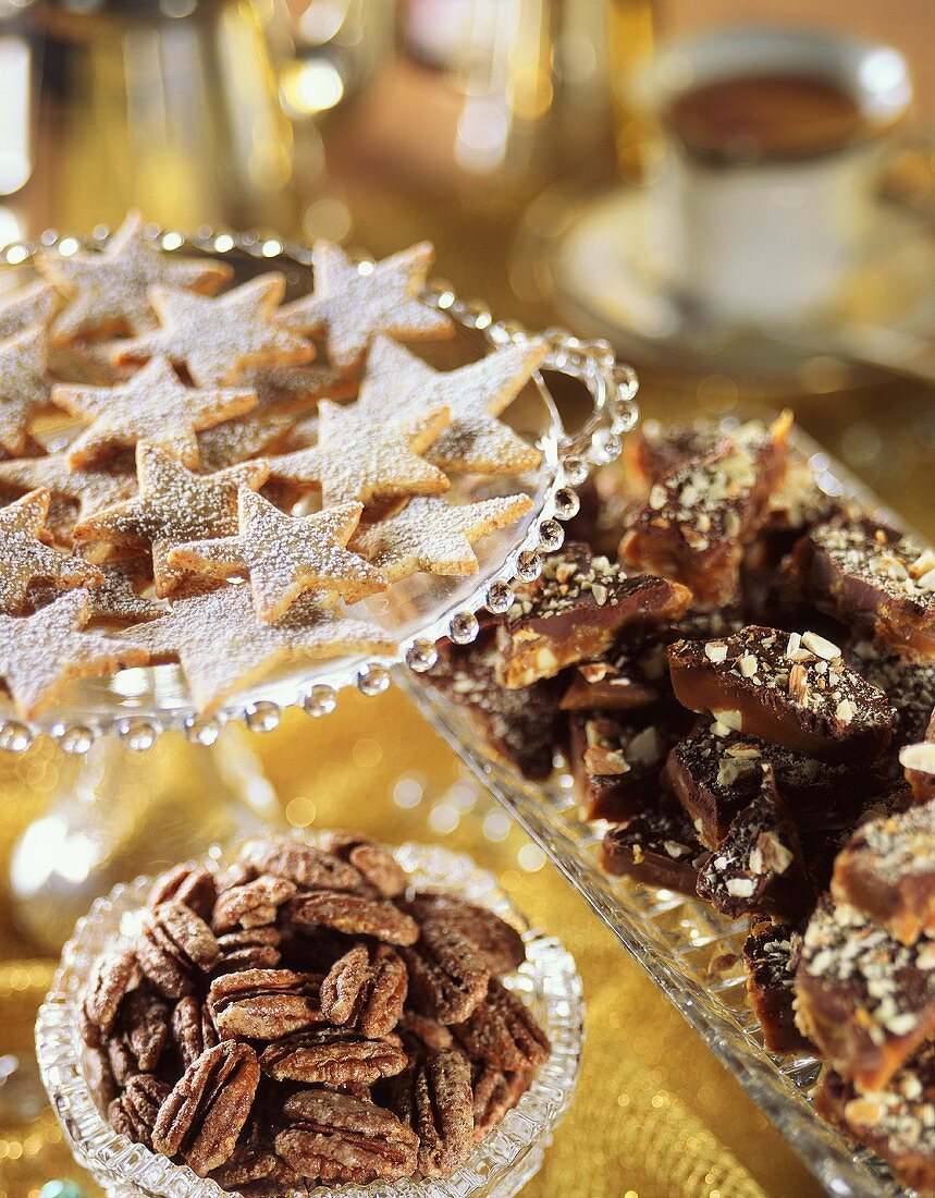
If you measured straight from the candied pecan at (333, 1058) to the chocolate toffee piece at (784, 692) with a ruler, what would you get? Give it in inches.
4.6 in
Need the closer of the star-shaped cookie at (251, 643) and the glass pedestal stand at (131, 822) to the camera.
The nearer one is the star-shaped cookie.
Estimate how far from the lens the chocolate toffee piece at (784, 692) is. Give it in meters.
Estimated at 0.417 m.
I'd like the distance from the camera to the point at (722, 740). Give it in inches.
The point at (722, 740) sits about 16.8 in away.
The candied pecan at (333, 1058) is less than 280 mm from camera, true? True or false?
False
